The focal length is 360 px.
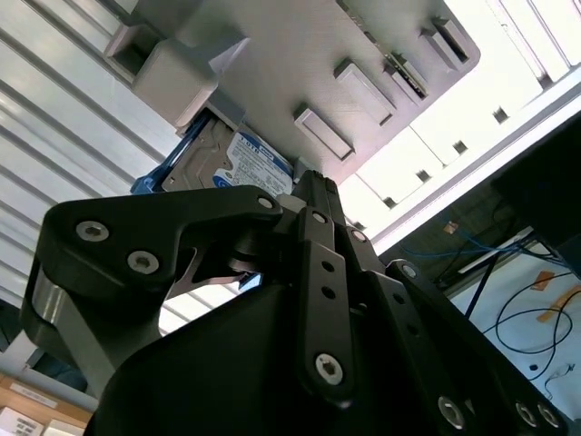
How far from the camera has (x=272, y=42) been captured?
10.73 inches

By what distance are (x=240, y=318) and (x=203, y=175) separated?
0.14 metres

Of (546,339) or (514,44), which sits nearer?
(514,44)

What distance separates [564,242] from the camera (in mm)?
950

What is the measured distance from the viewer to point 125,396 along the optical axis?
0.175ft

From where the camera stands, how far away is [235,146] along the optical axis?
10.15 inches

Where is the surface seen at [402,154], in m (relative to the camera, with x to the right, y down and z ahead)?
(0.102, -0.055, 0.324)

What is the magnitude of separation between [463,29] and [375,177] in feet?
0.44

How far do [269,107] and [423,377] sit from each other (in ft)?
0.86

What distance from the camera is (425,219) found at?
1.171ft

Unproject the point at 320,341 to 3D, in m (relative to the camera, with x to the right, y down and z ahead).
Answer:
(0.006, 0.025, 0.070)

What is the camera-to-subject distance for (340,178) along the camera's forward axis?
13.06 inches

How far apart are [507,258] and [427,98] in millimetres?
1158

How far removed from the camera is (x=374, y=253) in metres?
0.12

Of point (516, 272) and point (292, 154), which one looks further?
point (516, 272)

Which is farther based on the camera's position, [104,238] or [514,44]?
[514,44]

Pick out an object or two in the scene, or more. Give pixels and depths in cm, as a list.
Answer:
- disk [251, 163]: 26.0 cm
- holder [300, 55]: 27.6 cm

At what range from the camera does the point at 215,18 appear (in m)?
0.27
